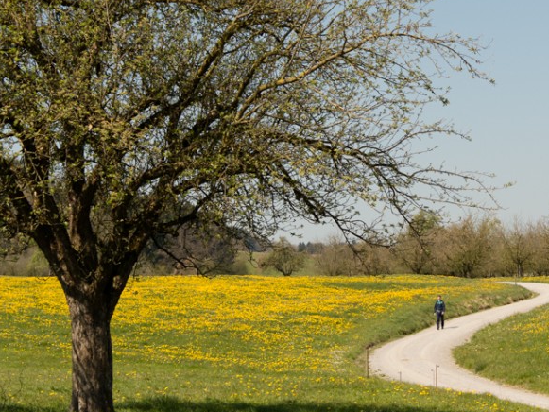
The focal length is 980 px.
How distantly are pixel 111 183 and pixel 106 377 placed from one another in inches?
190

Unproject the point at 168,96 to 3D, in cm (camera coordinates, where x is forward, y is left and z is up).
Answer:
(2099, 215, 228)

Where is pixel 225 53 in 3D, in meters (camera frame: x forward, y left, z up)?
(21.33, 1.02, 3.26)

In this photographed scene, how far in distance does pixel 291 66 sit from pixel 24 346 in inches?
1223

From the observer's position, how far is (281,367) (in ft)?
144

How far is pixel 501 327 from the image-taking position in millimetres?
58637

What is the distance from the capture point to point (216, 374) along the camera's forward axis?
38.8 metres

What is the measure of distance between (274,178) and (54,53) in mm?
4868

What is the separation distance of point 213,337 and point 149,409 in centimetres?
2996

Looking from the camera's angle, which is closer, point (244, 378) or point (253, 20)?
point (253, 20)

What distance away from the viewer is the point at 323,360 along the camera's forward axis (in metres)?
47.4

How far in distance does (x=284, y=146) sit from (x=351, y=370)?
24.9m

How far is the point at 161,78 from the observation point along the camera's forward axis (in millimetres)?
20546

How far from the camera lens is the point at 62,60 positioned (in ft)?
64.4

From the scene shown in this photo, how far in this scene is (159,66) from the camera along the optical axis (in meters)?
20.5

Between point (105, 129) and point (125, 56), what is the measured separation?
2211mm

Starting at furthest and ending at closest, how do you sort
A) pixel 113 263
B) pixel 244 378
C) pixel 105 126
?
pixel 244 378 → pixel 113 263 → pixel 105 126

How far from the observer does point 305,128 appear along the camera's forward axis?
20.4 meters

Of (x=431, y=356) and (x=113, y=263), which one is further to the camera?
(x=431, y=356)

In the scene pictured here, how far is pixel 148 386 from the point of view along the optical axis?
106ft

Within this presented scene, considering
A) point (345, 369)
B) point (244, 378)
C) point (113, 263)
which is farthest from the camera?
point (345, 369)

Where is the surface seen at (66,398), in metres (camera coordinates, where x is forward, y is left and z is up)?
(26.80, 5.20, -4.90)

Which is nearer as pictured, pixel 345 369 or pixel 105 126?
pixel 105 126
